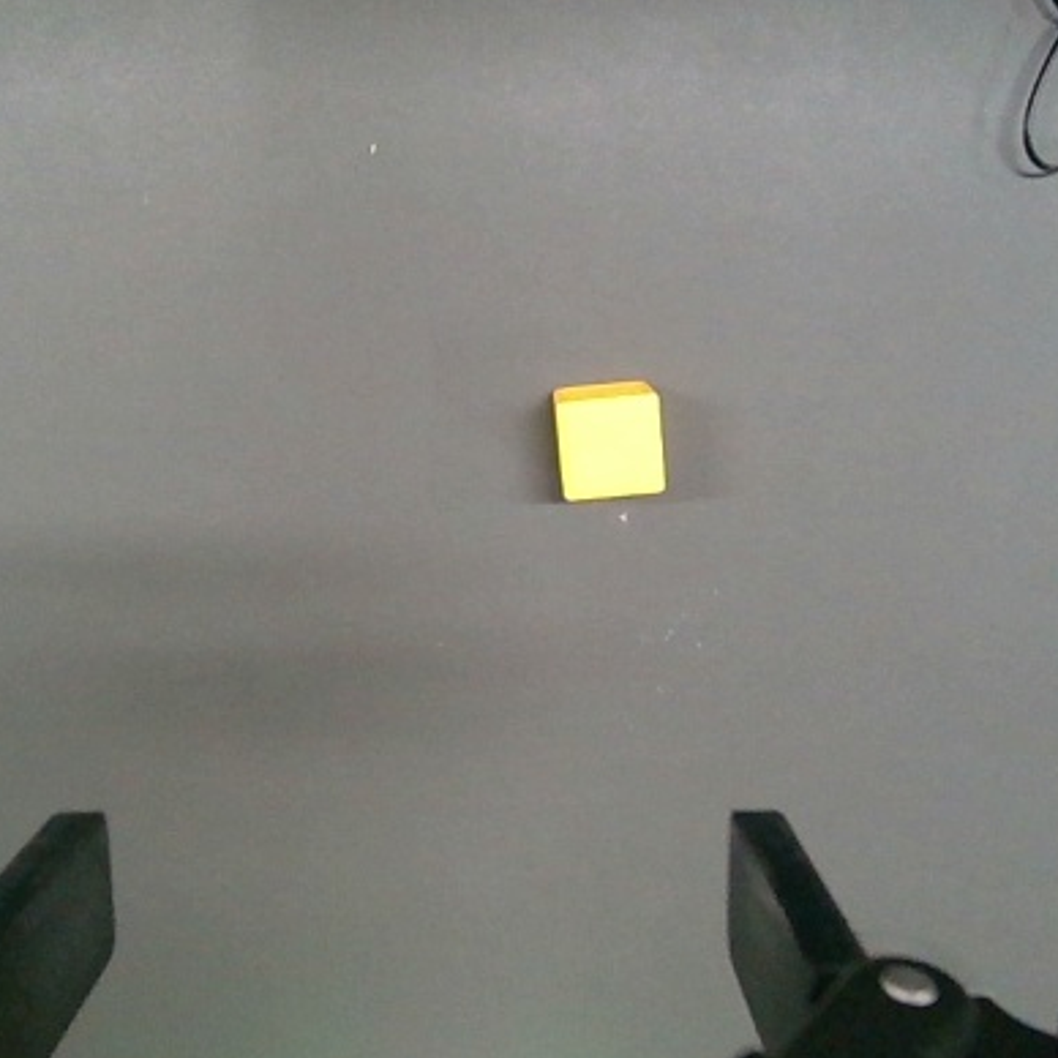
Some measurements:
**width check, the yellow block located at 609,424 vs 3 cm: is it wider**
Yes

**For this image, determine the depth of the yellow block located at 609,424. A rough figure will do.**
About 52 cm

